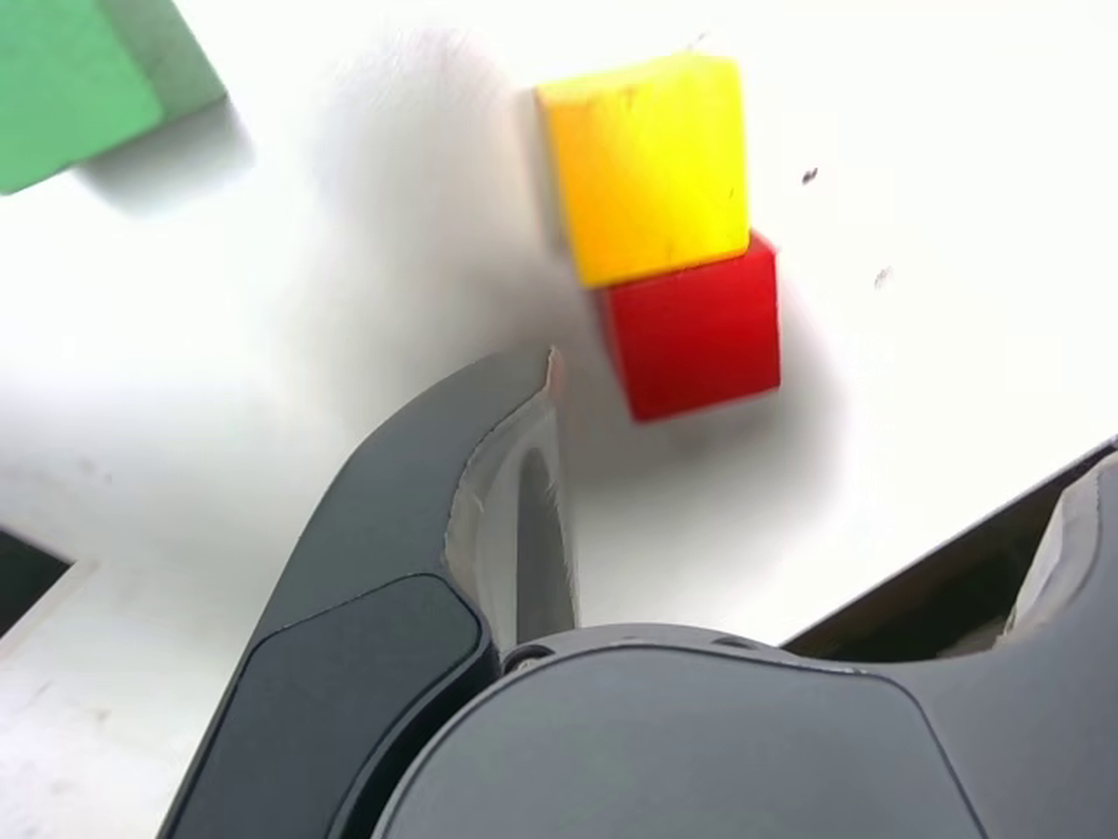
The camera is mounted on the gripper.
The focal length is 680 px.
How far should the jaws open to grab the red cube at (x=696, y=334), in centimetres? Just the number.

4.0

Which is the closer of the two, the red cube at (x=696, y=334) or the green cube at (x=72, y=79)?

green cube

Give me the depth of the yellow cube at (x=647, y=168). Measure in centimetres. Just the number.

14.0

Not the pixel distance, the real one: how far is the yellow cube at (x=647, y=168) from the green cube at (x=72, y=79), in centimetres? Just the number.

10.9

